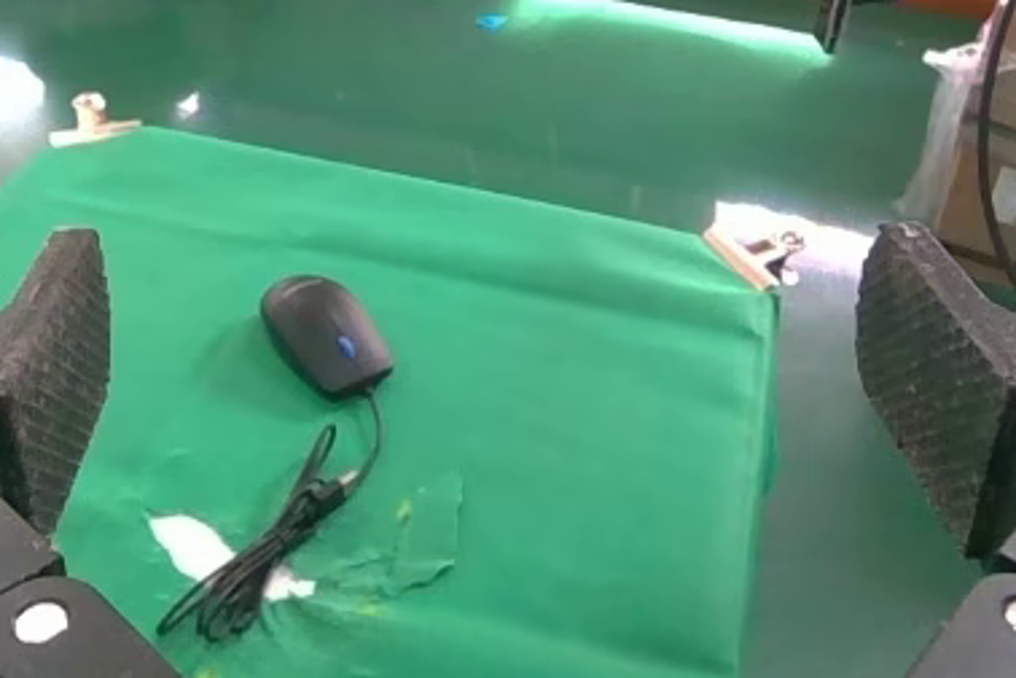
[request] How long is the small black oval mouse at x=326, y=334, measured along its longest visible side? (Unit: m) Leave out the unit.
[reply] 0.095
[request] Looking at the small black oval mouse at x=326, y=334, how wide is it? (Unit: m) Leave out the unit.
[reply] 0.061
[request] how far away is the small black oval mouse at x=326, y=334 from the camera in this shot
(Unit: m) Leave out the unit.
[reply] 0.744
